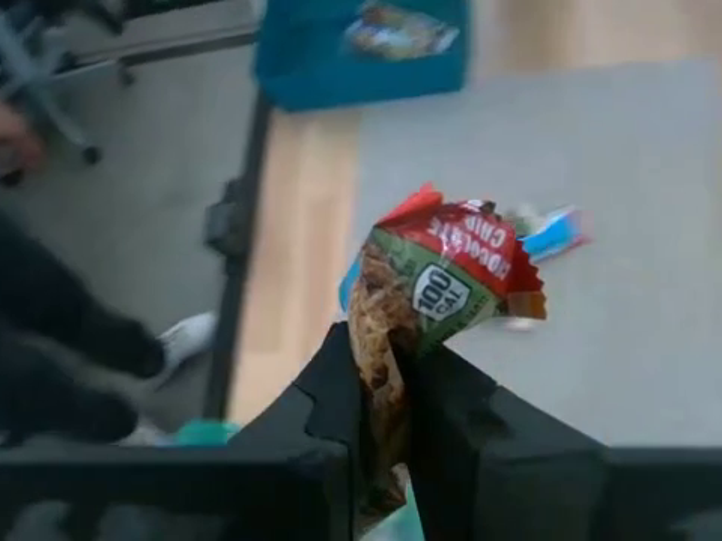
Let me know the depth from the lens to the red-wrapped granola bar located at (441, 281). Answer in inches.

3.2 in

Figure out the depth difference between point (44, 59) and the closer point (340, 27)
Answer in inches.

42.2 in

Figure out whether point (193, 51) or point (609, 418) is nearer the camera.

Point (609, 418)

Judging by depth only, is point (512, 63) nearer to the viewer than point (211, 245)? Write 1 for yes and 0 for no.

0

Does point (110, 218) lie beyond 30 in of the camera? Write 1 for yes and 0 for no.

1

